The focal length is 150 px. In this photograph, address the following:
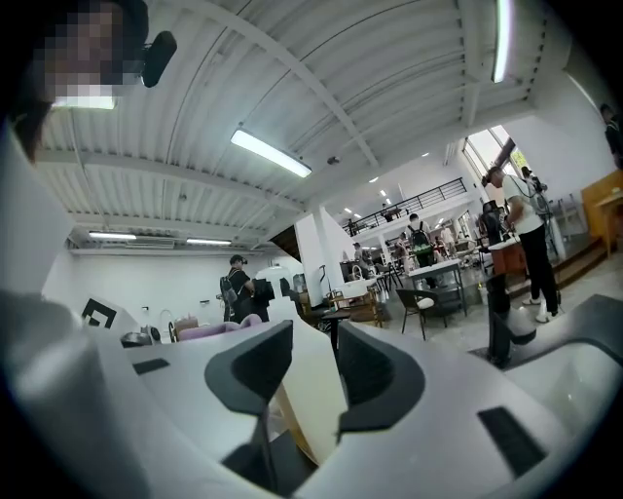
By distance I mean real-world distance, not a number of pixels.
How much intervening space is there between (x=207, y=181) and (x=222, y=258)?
326.5 centimetres

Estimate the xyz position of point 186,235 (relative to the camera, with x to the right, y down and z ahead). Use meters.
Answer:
(-3.609, -0.408, 3.343)

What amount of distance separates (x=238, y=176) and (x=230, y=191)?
29.4cm

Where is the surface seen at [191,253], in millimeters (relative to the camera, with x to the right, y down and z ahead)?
(-3729, 120, 3664)

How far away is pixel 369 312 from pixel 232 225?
156.38 inches

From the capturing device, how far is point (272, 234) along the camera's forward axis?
4.31 m

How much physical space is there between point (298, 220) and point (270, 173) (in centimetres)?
163.6

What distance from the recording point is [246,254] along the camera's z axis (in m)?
4.93

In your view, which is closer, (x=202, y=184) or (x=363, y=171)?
(x=202, y=184)

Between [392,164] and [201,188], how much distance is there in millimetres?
3508

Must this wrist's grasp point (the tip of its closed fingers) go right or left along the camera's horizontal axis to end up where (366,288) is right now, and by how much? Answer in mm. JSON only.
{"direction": "right", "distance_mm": 782}

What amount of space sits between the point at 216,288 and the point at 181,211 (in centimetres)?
272.0

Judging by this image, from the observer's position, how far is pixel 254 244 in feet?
15.72

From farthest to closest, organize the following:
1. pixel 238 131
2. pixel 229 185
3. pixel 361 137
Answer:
1. pixel 229 185
2. pixel 361 137
3. pixel 238 131

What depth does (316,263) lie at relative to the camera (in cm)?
393.8

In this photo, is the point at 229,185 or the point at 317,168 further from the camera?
the point at 317,168

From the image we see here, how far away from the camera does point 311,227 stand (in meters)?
4.24

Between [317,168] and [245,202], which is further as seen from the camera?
[245,202]

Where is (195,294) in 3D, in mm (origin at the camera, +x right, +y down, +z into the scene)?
(-3654, 1371, 3650)

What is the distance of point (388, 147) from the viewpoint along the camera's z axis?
7.232ft

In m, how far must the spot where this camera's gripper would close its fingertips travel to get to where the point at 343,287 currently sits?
2.21

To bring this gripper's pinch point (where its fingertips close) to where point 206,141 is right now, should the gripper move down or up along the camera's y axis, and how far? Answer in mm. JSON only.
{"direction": "up", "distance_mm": 1455}

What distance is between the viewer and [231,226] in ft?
12.47

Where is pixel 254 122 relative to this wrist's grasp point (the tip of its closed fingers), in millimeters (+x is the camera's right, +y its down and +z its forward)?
(-730, -1612, 1278)

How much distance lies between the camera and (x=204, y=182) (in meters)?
1.85

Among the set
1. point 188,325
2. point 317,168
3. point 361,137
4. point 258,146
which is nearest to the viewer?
point 258,146

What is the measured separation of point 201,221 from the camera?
3116 millimetres
